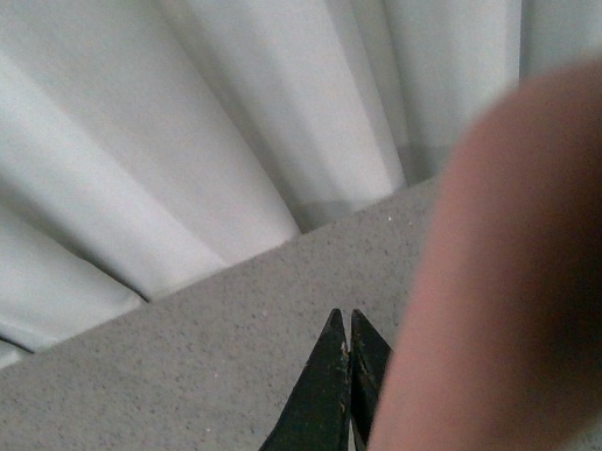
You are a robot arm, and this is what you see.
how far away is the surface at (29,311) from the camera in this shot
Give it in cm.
About 40.7cm
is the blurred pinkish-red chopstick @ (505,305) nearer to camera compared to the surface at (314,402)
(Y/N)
N
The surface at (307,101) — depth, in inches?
About 13.6in
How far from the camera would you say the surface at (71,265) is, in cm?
About 39.3cm
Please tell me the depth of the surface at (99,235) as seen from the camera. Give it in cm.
About 40.0cm
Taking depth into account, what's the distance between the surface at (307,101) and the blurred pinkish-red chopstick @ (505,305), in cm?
About 25.0cm
